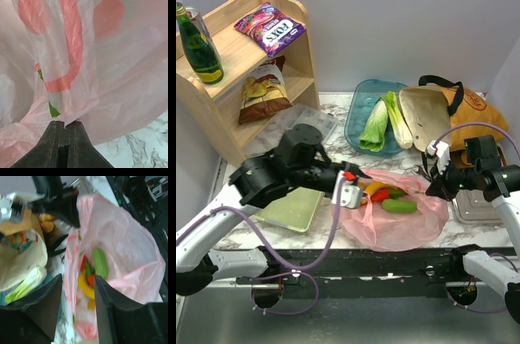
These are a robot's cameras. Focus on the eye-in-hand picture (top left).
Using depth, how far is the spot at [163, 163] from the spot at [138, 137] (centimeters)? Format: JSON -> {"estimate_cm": 4.3}
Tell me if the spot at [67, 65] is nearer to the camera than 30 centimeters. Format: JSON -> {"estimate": true}
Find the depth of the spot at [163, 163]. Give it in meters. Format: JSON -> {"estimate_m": 0.341}
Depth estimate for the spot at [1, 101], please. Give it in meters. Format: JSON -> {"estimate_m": 0.278}
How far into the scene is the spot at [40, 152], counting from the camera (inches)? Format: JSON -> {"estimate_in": 3.9}
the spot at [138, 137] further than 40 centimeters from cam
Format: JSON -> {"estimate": false}
